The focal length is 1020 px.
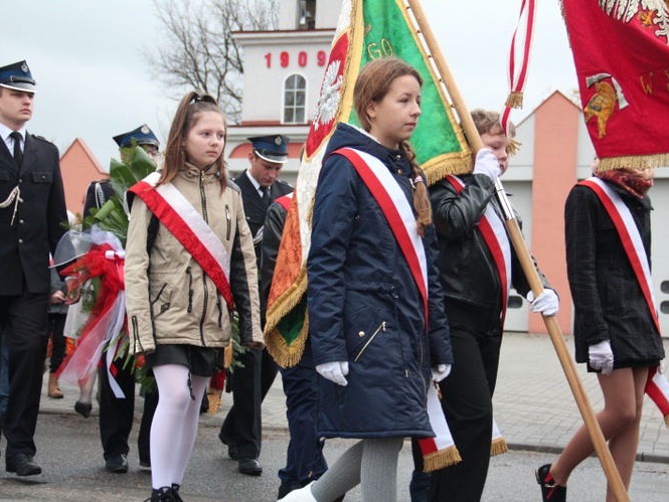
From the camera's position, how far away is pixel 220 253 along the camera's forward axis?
17.1ft

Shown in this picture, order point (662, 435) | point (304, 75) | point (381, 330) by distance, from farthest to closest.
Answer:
1. point (304, 75)
2. point (662, 435)
3. point (381, 330)

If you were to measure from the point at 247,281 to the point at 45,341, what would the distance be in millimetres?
1492

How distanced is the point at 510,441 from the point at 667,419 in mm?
2515

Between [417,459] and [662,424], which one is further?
[662,424]

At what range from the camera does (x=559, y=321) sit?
21.3 metres

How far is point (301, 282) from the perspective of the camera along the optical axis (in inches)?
180

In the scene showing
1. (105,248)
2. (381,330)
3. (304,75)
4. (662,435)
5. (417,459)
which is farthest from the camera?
(304,75)

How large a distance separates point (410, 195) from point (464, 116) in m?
0.68

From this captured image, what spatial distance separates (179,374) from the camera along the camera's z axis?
4.95m

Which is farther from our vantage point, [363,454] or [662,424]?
[662,424]

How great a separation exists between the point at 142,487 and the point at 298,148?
912 inches

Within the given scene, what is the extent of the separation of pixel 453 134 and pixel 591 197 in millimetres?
934

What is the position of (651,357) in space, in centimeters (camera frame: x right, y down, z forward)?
(156, 53, 503)

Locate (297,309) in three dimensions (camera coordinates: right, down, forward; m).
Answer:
(-0.17, 0.27, 4.70)

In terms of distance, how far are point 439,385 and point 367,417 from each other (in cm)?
66

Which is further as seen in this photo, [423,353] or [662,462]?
[662,462]

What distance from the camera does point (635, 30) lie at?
4477 millimetres

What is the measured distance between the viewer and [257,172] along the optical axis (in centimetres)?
734

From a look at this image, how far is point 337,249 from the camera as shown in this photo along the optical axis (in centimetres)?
390

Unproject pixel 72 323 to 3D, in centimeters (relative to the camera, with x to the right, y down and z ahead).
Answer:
(-173, 48, 678)

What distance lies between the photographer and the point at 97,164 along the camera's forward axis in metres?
30.8

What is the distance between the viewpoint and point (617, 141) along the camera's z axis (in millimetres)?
4630
